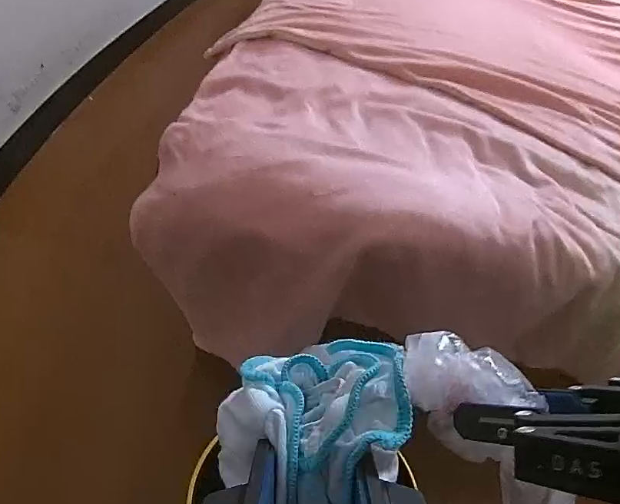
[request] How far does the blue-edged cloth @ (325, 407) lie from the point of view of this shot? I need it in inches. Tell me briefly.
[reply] The camera is 5 inches from the blue-edged cloth @ (325, 407).
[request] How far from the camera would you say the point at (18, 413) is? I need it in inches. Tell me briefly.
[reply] I'd estimate 24 inches.
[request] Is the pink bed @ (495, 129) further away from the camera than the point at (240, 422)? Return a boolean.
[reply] True
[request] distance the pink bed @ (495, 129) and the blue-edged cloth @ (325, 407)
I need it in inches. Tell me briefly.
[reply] roughly 24 inches
